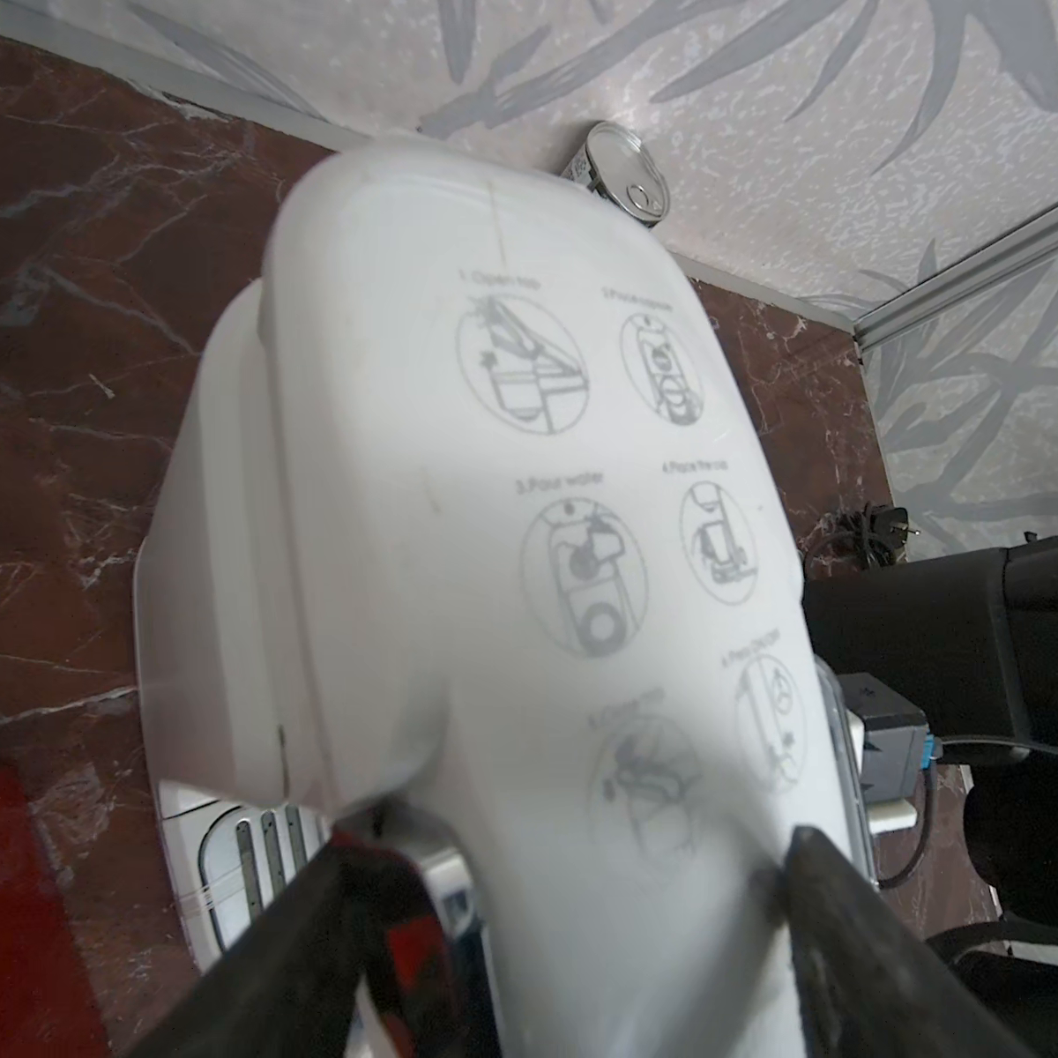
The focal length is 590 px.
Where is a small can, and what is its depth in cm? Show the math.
Position in the image: (609, 167)
Opposite edges: (582, 145), (669, 196)
Size in the image = √((669 - 582)² + (196 - 145)²) = 101 px
Actual size ≈ 7.5 cm
Depth = focal length × actual size / size in the image = 590 × 7.5 / 101 = 43.8 cm
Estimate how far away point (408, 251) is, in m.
0.092
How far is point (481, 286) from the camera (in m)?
0.097
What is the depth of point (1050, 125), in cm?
51.1
